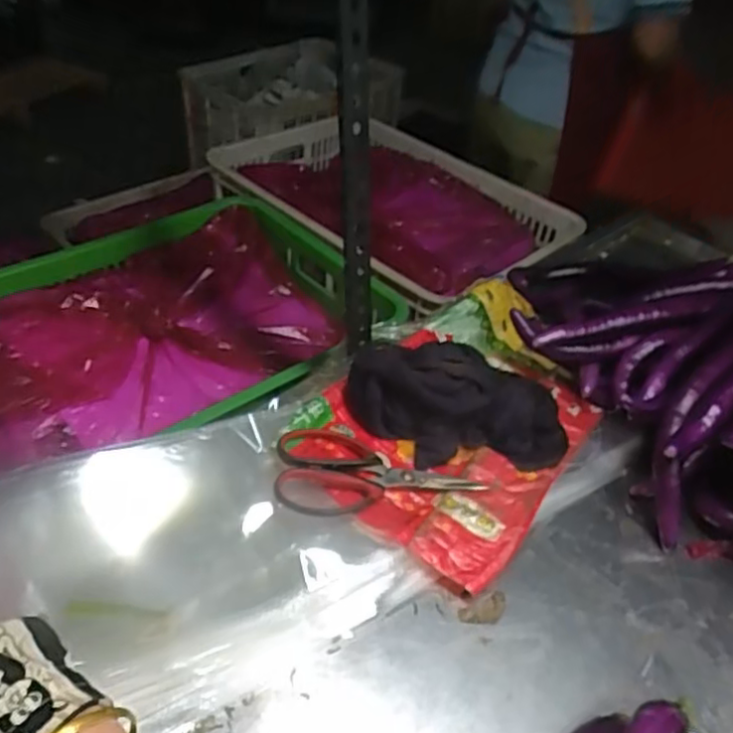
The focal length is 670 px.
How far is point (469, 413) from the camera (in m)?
0.61
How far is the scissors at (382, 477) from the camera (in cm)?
60.1
